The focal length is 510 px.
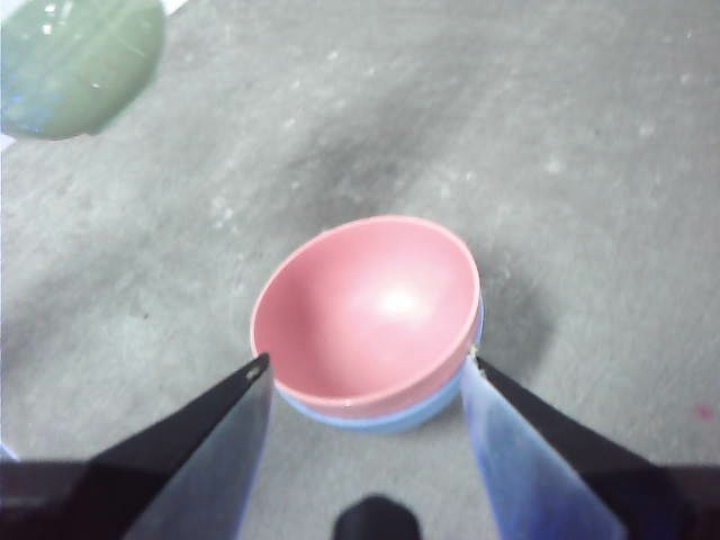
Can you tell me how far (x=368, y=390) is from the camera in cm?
35.0

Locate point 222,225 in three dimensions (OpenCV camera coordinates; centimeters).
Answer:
(-15.4, -4.5, 53.2)

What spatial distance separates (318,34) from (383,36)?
0.347 feet

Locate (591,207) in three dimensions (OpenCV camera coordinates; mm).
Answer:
(186, -51, 425)

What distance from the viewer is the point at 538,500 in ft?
0.29

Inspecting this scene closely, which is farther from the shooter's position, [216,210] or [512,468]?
[216,210]

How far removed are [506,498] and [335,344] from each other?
0.933ft

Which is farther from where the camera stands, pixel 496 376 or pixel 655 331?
pixel 655 331

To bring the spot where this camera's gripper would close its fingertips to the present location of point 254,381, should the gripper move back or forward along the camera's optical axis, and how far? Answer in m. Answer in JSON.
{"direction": "back", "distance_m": 0.024}

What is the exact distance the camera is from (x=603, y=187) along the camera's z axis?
435mm

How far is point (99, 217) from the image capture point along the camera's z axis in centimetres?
59.4

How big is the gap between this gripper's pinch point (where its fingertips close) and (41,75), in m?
0.23

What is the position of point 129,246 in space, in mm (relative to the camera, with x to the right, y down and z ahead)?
(-257, -23, 548)

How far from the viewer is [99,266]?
54.1cm

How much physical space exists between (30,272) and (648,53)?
70.1cm

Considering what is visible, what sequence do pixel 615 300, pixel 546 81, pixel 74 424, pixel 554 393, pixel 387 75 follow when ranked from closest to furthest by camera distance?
pixel 554 393 → pixel 615 300 → pixel 74 424 → pixel 546 81 → pixel 387 75

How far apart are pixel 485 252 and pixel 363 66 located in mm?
347

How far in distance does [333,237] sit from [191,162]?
33.0cm

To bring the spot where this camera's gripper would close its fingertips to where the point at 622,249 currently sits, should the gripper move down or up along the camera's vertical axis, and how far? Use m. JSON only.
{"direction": "up", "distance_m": 0.041}

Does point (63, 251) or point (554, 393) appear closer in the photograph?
point (554, 393)

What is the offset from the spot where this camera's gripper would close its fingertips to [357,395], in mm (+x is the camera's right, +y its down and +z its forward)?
(-8, 61, 213)

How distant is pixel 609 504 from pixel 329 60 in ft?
2.27

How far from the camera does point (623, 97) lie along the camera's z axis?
494 mm

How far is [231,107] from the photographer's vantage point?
0.67 meters

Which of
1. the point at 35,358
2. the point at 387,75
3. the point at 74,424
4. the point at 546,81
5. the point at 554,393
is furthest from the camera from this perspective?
the point at 387,75

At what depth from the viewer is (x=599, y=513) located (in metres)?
0.07

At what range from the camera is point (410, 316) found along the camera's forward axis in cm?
39.0
